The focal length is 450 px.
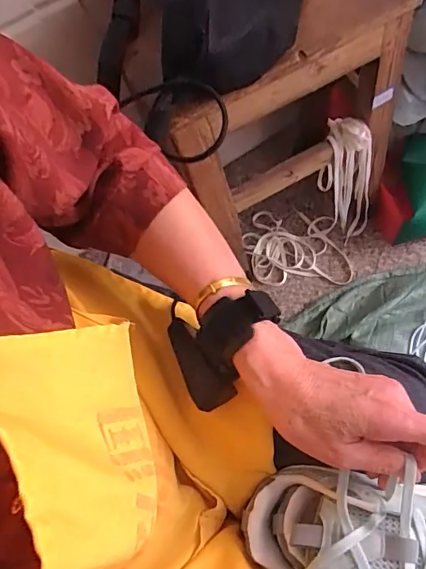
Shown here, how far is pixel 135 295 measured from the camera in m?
0.414

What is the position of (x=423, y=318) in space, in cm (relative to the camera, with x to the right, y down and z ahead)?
(38.4, 6.8, 75.9)

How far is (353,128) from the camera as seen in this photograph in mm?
658

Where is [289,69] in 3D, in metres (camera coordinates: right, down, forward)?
(0.093, -0.221, 0.526)

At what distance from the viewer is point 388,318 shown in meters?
0.783

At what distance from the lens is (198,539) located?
0.340 metres

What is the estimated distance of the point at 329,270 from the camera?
87.6cm

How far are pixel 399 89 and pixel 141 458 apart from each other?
0.698 meters

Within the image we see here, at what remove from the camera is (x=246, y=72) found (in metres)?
0.507

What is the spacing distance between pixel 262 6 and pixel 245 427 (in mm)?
409

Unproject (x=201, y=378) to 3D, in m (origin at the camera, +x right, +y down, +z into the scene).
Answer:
(-0.004, 0.075, 0.336)

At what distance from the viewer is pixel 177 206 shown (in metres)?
0.327

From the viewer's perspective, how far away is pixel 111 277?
418mm

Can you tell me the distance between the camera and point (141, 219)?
0.332 m

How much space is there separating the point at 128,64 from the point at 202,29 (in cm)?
11.8

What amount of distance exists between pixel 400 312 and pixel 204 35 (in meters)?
0.541

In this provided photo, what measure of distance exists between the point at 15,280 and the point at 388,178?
2.563 ft
